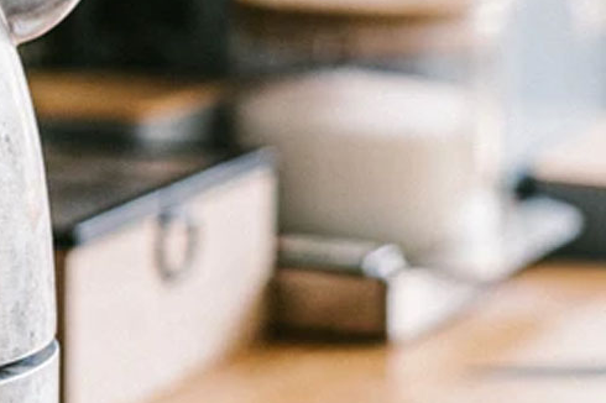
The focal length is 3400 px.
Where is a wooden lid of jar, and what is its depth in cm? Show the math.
Location: (367, 10)
Edge pixels: (234, 8), (501, 10)
Span in pixels = sqrt((501 - 234)^2 + (10 - 8)^2) = 267 px
Real span ≈ 9.2 cm
Distance = focal length * real span / span in pixels = 3400 * 9.2 / 267 = 117.2 cm
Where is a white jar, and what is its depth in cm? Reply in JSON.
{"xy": [374, 100], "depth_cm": 118.4}
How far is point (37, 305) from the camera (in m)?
0.77
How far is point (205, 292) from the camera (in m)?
1.10
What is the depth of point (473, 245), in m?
1.20
